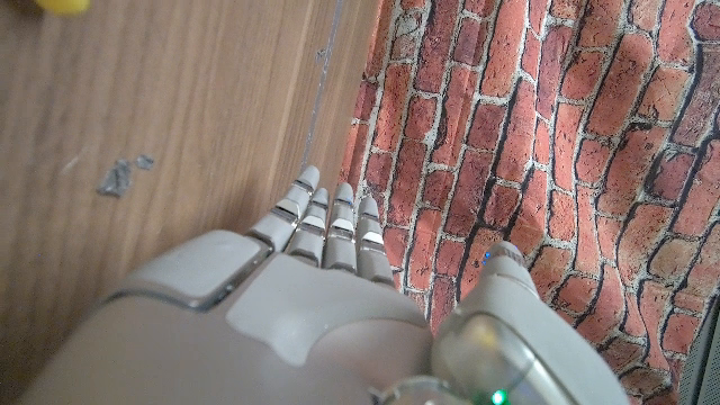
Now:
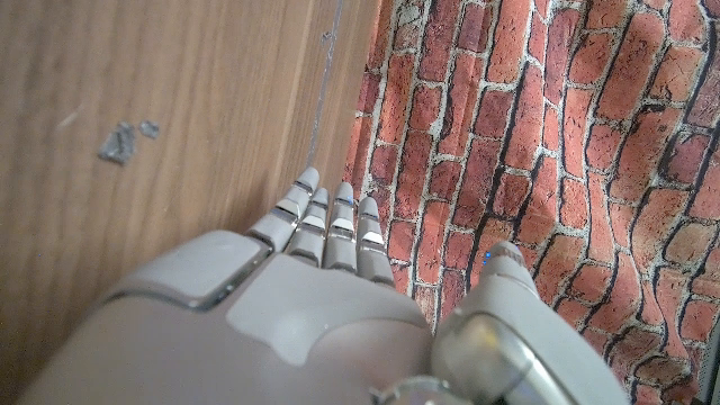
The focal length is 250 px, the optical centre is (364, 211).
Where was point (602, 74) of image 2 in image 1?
[593, 91]
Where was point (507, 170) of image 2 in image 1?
[499, 181]
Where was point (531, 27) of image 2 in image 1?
[525, 43]
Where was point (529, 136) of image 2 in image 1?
[520, 149]
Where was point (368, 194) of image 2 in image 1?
[362, 199]
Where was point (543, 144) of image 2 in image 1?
[534, 157]
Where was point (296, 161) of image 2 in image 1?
[289, 169]
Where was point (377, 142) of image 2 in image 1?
[372, 149]
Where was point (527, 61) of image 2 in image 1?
[520, 76]
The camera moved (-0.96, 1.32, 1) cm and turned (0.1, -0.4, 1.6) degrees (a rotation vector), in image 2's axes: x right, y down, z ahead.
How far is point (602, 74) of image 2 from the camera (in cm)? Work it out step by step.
In image 1: (593, 91)
Lens distortion: small, but non-square pixels can throw off triangulation
Depth ≈ 52.0 cm
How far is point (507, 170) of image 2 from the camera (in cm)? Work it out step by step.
In image 1: (499, 181)
Lens distortion: small
Without the rotation = (499, 181) rotated by (-0.1, 0.4, -1.6) degrees = (500, 178)
Disparity in y = 178 − 170 = 8 px, too small to triangulate
Depth ≈ 52.1 cm
